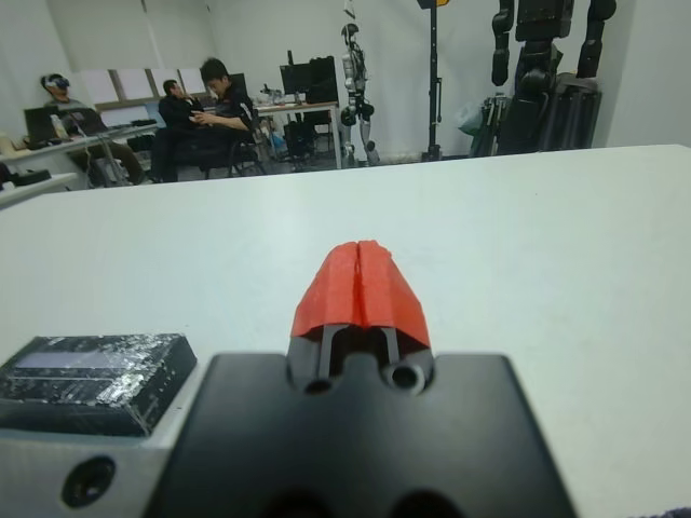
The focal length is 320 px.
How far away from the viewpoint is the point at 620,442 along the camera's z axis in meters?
0.128

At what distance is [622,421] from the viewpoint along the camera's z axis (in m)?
0.135

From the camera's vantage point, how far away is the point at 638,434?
13.0cm
